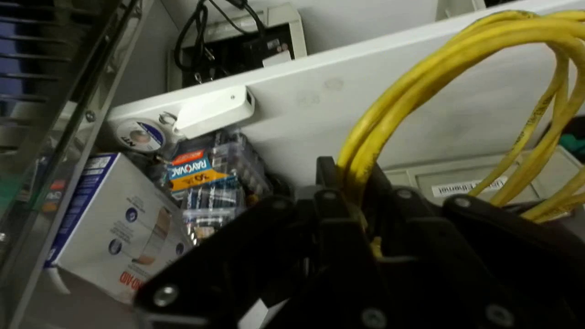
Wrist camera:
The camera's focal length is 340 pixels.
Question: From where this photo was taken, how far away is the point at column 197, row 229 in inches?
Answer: 12.0 inches

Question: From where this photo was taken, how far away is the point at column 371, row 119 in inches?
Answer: 5.5 inches

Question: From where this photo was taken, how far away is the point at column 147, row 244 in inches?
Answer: 13.3 inches

